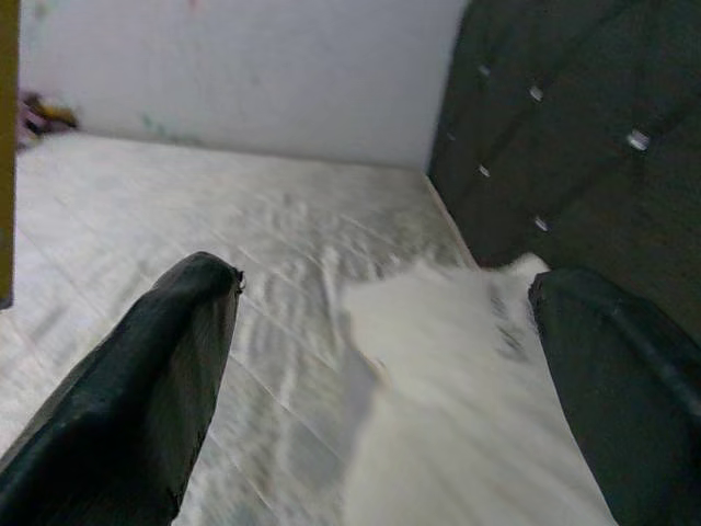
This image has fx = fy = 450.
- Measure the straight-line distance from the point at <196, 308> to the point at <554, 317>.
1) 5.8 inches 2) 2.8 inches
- 2)
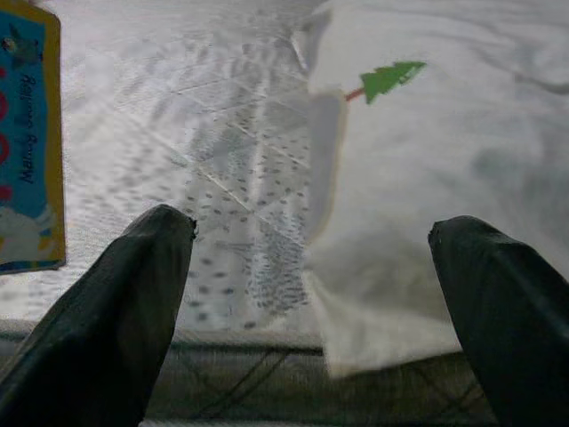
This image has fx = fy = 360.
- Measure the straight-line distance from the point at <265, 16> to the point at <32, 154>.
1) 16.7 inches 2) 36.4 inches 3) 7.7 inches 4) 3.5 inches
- 2)
